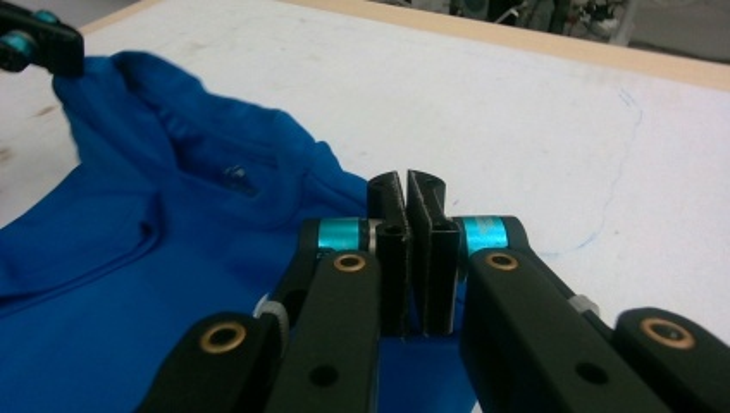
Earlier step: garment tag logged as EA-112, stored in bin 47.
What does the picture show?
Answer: A black robot gripper with teal bands is over a blue garment on a white table, with part of another black device at the upper left.
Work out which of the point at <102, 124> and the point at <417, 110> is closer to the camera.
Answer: Looks like the point at <102, 124>.
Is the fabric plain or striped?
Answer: Plain
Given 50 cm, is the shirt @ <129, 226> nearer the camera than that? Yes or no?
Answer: Yes
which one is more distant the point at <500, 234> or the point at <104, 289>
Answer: I'd go with the point at <104, 289>.
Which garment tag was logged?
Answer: EA-112
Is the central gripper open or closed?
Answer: Almost fully closed
